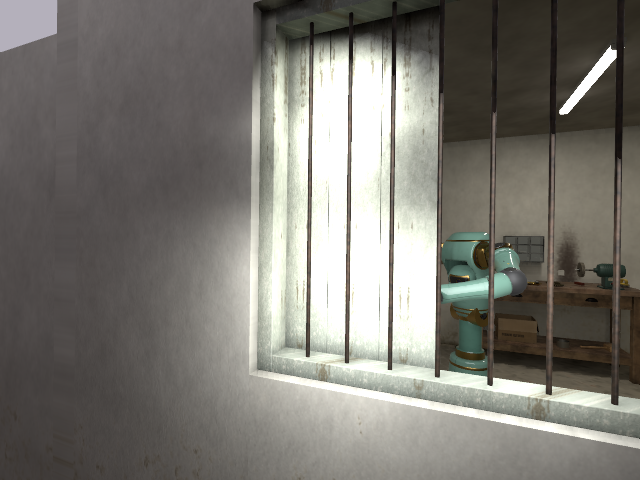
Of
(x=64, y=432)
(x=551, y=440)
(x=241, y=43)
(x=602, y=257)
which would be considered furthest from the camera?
(x=602, y=257)

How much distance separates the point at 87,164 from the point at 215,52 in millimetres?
632

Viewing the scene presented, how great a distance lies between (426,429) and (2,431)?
172.3cm

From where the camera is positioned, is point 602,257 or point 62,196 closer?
point 62,196

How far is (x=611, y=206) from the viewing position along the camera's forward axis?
376.0 cm

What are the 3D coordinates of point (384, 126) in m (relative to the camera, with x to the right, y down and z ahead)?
(0.179, -0.316, 0.949)

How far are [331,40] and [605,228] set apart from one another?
13.797 feet

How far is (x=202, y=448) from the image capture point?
1.03 meters

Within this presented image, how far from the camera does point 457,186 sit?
171.29 inches

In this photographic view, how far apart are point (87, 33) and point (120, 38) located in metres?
0.18

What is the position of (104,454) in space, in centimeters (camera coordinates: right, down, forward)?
(-74.9, 74.6, 118.6)

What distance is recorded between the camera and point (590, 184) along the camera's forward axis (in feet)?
12.57

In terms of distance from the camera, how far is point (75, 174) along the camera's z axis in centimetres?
124.6

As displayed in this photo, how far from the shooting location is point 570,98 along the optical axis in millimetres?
2901

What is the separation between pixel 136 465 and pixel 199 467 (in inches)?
10.58

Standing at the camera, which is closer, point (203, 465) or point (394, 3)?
point (394, 3)

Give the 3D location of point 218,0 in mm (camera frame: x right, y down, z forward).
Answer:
(-300, -707, 1007)

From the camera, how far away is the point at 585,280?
384.7 centimetres

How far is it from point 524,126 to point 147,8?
3884 millimetres

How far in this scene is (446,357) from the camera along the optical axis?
3883 mm

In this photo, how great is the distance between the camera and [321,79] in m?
1.02

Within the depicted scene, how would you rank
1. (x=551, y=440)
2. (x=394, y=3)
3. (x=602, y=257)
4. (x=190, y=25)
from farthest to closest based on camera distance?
1. (x=602, y=257)
2. (x=190, y=25)
3. (x=394, y=3)
4. (x=551, y=440)

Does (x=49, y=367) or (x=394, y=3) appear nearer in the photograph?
(x=394, y=3)
